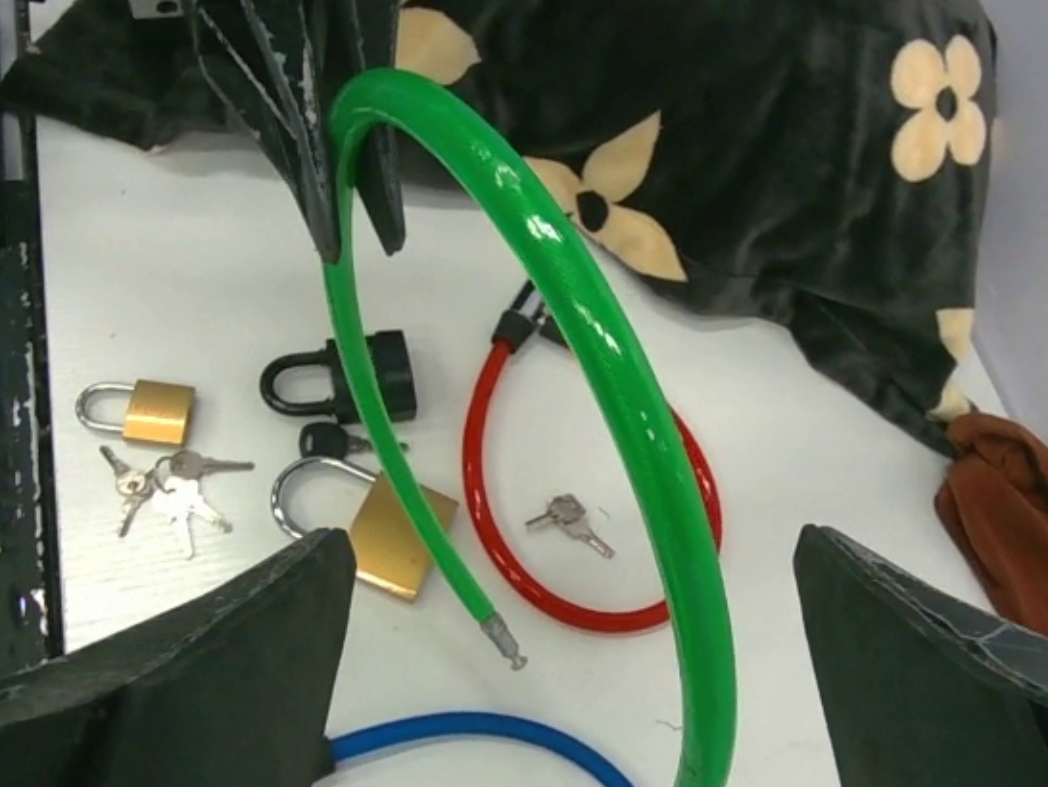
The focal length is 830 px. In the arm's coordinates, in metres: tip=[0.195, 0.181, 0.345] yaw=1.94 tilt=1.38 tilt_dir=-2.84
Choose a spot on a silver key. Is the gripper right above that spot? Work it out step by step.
Silver key: at (567, 515)
Going straight down, the gripper lands at: (367, 761)
Error right in the picture ≈ 0.106 m
Error up in the picture ≈ 0.151 m
Picture right, in the arm's axes = (cos(yaw), sin(yaw)) = (cos(1.94), sin(1.94)) = (-0.361, 0.933)
Picture up, in the arm's axes = (-sin(yaw), cos(yaw)) = (-0.933, -0.361)
Move = error right × picture right + error up × picture up = 0.106 × (-0.361, 0.933) + 0.151 × (-0.933, -0.361) = (-0.179, 0.044) m
Goal = tip + move = (0.195, 0.181) + (-0.179, 0.044) = (0.016, 0.225) m
Length of the move = √((-0.179)² + 0.044²) = 0.184 m
Lined up (within 0.02 m)? 0.184 ≥ 0.02, so no
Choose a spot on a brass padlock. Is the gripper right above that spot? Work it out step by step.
Brass padlock: at (160, 400)
Going straight down, the gripper lands at: (367, 761)
Error right in the picture ≈ -0.138 m
Error up in the picture ≈ 0.185 m
Picture right, in the arm's axes = (cos(yaw), sin(yaw)) = (cos(1.94), sin(1.94)) = (-0.361, 0.933)
Picture up, in the arm's axes = (-sin(yaw), cos(yaw)) = (-0.933, -0.361)
Move = error right × picture right + error up × picture up = -0.138 × (-0.361, 0.933) + 0.185 × (-0.933, -0.361) = (-0.123, -0.196) m
Goal = tip + move = (0.195, 0.181) + (-0.123, -0.196) = (0.072, -0.015) m
Length of the move = √((-0.123)² + (-0.196)²) = 0.231 m
Lined up (within 0.02 m)? 0.231 ≥ 0.02, so no
